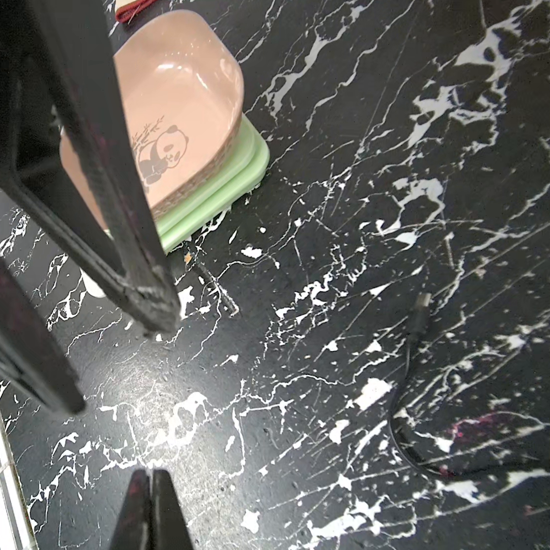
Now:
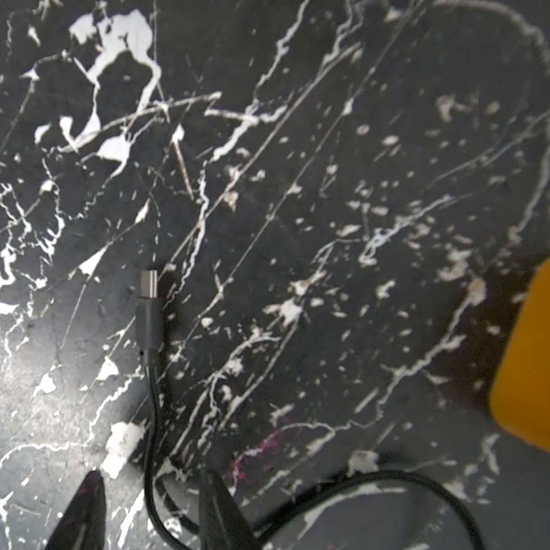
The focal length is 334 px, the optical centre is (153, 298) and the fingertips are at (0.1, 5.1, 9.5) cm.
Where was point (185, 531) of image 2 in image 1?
[408, 459]
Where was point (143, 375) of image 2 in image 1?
[398, 355]
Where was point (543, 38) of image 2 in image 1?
out of view
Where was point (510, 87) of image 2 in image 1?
out of view
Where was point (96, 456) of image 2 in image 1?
[353, 393]
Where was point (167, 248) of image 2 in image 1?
[430, 291]
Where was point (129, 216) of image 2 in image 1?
[408, 270]
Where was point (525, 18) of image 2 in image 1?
out of view
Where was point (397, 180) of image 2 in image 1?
out of view
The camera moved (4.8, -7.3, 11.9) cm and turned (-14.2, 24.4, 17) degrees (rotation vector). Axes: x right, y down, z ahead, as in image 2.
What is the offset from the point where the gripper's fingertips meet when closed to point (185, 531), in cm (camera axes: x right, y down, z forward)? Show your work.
Same point in image 1: (408, 459)
Lens distortion: small
With the camera's turn undone = (408, 459) rotated by (14.2, -24.4, -17) degrees = (239, 303)
Shift in y = 303 - 531 = -228 px
Pixels from centre = 303 - 298 = 5 px
Depth = (focal length · move down - pixels from centre · move ahead) / shift = (334 · (-7.3) - 5 · 11.9) / (-228) = (-2438.2 - 59.5) / (-228) = -2497.7 / (-228) = 11.0 cm
Right of the camera ≈ 1.1 cm
Down from the camera ≈ 7.2 cm
Offset = (right, down, depth) - fingertips = (1.1, 7.2, 11.0) - (0.1, 5.1, 9.5) = (1.0, 2.1, 1.5) cm
Between the fingers? no
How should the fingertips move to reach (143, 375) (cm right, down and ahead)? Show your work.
Same point in image 1: (398, 355)
Lens distortion: small
With the camera's turn undone = (398, 355) rotated by (14.2, -24.4, -17) degrees = (219, 226)
Shift in y = 226 - 375 = -149 px
Pixels from centre = 226 - 298 = -72 px
Depth = (focal length · move down - pixels from centre · move ahead) / shift = (334 · (-7.3) - (-72) · 11.9) / (-149) = (-2438.2 - (-856.8)) / (-149) = -1581.4 / (-149) = 10.6 cm
Right of the camera = (x - centre x) · depth / focal length = (143 - 153) · 10.6 / 334 = -0.3 cm
Down from the camera = (y - centre y) · depth / focal length = (375 - 298) · 10.6 / 334 = 2.4 cm
Offset = (right, down, depth) - fingertips = (-0.3, 2.4, 10.6) - (0.1, 5.1, 9.5) = (-0.4, -2.7, 1.1) cm
Between the fingers? no
